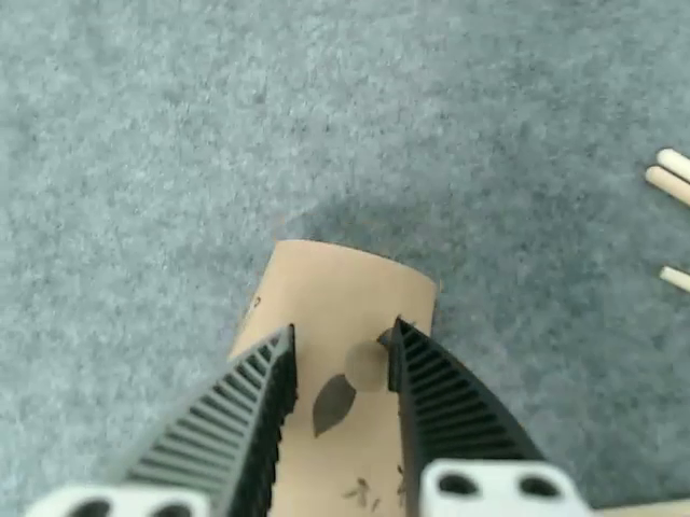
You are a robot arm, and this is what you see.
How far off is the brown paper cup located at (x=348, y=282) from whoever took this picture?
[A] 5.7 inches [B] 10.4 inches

A

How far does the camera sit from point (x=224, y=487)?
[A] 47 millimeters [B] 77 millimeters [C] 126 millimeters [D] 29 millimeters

B

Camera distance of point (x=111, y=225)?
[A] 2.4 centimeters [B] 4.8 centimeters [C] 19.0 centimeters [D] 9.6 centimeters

C

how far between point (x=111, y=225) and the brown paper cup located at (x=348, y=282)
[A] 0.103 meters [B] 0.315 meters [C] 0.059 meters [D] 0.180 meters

A

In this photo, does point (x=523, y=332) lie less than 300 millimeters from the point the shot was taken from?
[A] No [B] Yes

B

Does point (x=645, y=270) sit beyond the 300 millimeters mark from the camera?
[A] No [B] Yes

A

